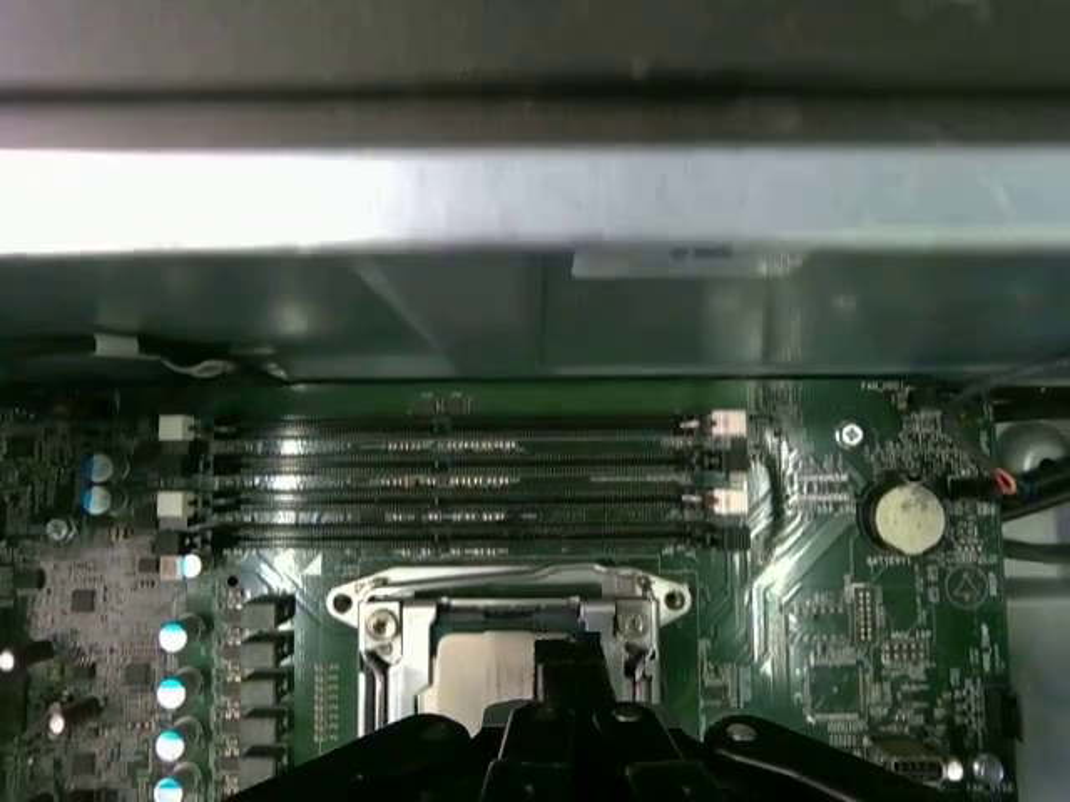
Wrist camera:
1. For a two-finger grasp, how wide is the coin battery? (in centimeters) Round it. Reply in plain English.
About 2 cm across.
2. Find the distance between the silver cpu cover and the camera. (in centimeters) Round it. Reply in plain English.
That's 18 cm.
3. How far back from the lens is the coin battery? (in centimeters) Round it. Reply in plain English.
Roughly 18 cm.
